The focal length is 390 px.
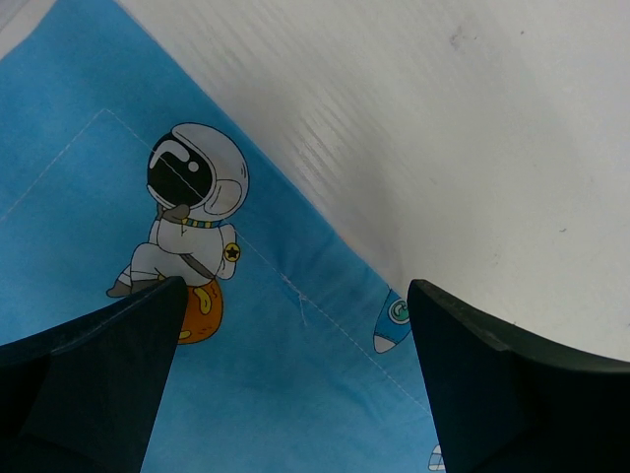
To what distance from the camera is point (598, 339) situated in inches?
7.59

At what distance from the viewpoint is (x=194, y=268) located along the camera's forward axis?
152 mm

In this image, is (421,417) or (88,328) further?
(421,417)

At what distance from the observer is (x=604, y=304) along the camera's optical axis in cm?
18.7

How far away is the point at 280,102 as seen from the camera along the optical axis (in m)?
0.140

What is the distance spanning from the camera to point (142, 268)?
14.9 cm

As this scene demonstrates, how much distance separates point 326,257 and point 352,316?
1.18 inches

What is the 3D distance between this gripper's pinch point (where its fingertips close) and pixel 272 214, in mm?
30

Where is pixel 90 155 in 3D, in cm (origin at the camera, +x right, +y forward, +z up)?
(-7.9, 13.6, 3.1)

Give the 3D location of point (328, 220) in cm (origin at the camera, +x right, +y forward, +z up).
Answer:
(0.7, 15.5, 0.9)

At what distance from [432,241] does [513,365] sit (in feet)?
0.313

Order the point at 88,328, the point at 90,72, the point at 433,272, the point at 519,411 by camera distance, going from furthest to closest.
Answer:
the point at 433,272 → the point at 90,72 → the point at 88,328 → the point at 519,411

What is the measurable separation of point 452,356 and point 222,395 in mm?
107

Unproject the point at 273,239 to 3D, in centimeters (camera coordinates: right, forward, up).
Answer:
(-1.5, 15.3, 0.1)

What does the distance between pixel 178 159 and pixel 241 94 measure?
1.29 inches

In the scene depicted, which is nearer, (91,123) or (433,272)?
(91,123)

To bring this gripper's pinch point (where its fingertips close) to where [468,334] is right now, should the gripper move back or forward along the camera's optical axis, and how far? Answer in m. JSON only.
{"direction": "back", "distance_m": 0.056}

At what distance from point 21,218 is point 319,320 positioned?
0.120 meters

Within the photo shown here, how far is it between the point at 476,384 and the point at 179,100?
0.128 m

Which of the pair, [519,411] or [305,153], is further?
[305,153]

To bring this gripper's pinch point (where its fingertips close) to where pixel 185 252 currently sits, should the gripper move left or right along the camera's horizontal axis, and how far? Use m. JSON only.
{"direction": "left", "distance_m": 0.043}

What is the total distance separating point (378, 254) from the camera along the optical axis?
0.162 meters

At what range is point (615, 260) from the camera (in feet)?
0.592

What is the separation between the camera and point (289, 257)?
156mm

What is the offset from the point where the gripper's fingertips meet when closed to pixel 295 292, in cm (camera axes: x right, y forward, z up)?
(-0.1, 1.1, -0.4)

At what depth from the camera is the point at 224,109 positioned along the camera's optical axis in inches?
5.43

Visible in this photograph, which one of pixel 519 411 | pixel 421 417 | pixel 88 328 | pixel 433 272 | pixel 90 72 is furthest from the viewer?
pixel 421 417
